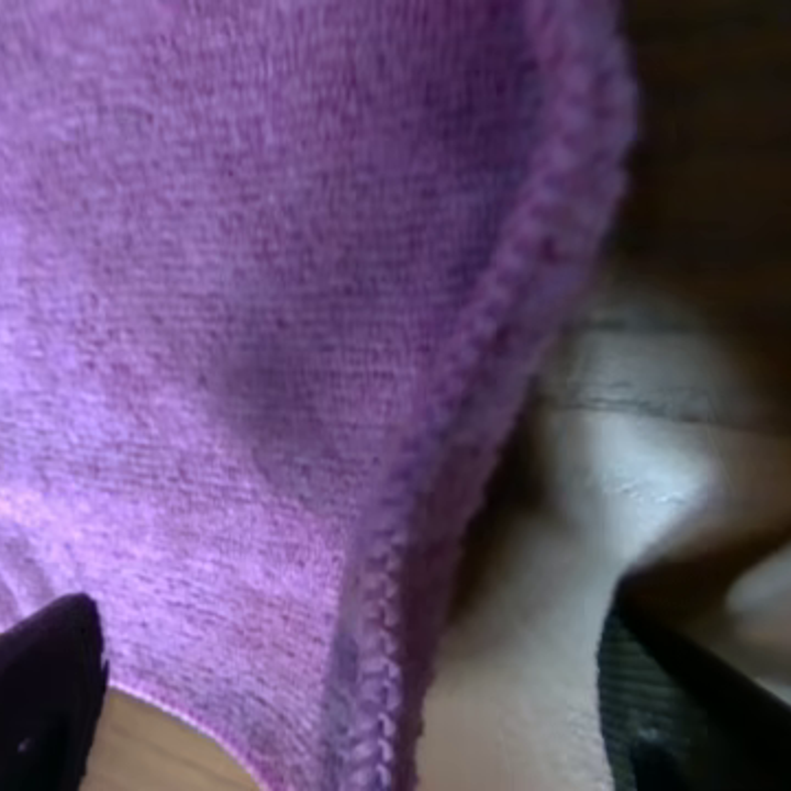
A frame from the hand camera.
**Question:** how far to the purple cloth seen at (143, 260) from gripper tips in each direction
I need it in cm. A rough figure will do.
**Answer:** left 3 cm, up 4 cm, forward 3 cm

